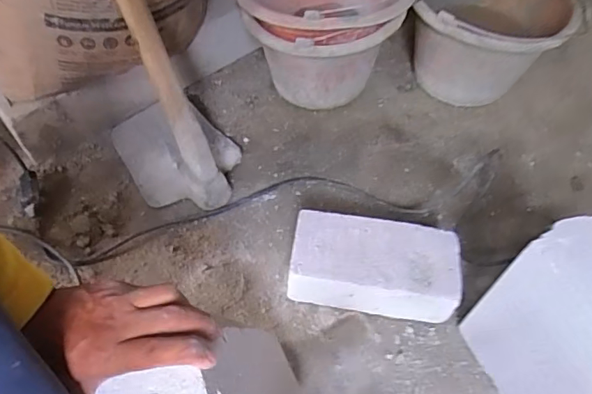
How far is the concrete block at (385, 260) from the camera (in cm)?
61.4
